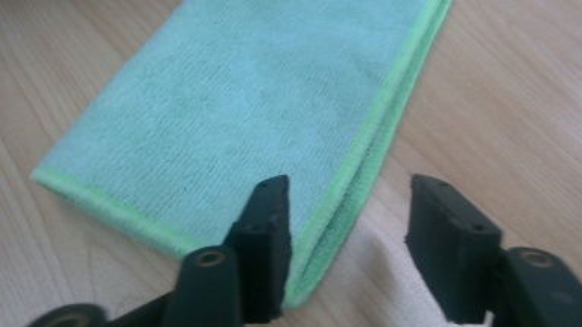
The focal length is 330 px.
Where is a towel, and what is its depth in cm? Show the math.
Position in the image: (260, 92)
Opposite edges: (139, 50), (381, 160)
Size in pixels = √((381 - 139)² + (160 - 50)²) = 266 px
Physical size ≈ 13.0 cm
Distance = focal length × physical size / size in pixels = 330 × 13.0 / 266 = 16.1 cm
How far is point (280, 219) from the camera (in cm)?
7.9
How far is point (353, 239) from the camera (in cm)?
13.5
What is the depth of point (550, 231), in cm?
13.8
